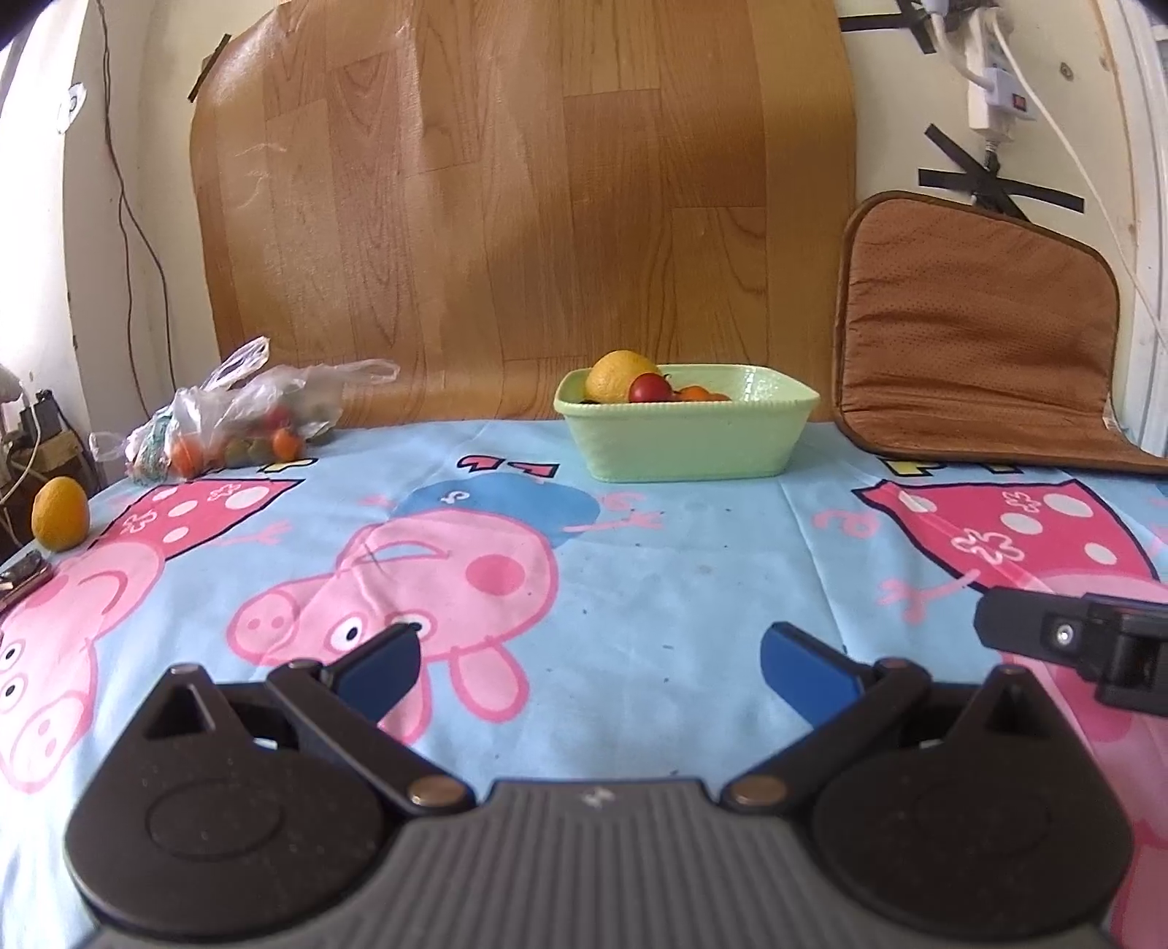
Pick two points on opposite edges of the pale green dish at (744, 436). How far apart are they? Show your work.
True size ≈ 14.8 cm
Opposite edges: (569, 426), (806, 418)
Size in the image = sqrt((806 - 569)^2 + (426 - 418)^2) = 237 px
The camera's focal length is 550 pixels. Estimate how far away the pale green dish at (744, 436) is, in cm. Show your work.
Distance = focal length * true size / size in the image = 550 * 14.8 / 237 = 34.3 cm
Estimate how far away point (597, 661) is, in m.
0.192
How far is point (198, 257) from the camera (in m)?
0.517
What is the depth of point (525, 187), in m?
0.444
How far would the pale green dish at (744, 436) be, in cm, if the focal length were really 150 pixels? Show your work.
Distance = focal length * true size / size in the image = 150 * 14.8 / 237 = 9.4 cm
